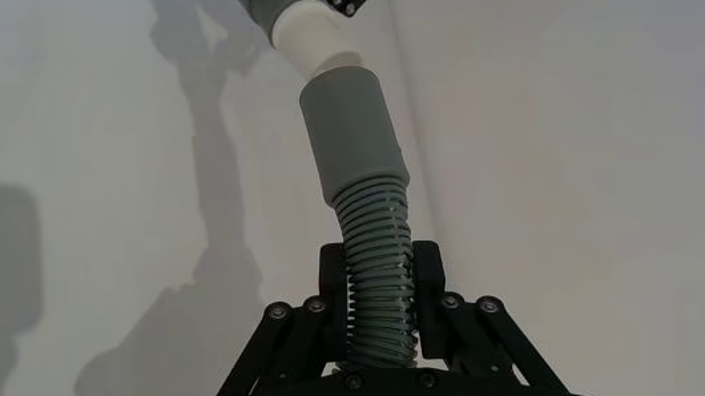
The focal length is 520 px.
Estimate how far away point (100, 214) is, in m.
0.210
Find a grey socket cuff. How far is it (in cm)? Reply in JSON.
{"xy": [345, 108], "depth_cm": 17.7}
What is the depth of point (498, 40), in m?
0.553
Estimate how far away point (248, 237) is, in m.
0.266
